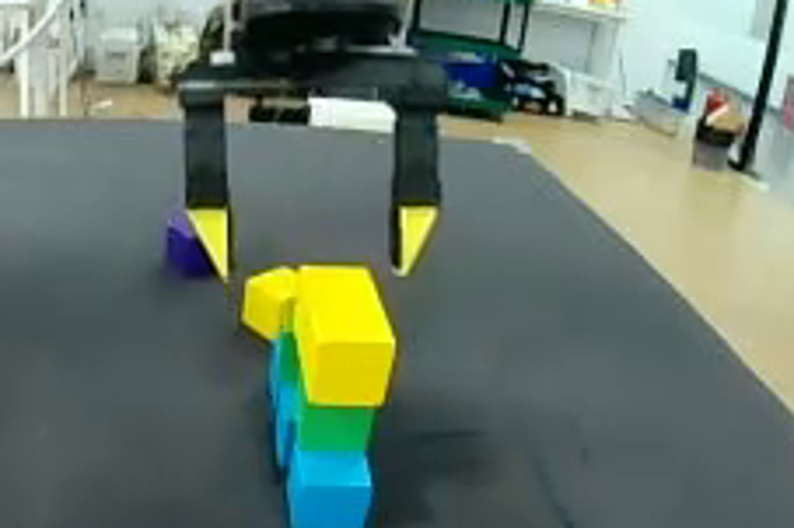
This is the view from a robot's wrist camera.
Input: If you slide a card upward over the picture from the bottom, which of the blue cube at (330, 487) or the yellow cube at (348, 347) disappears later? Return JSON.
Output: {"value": "the yellow cube"}
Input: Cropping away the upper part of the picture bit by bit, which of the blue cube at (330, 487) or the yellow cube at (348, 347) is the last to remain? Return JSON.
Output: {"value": "the blue cube"}
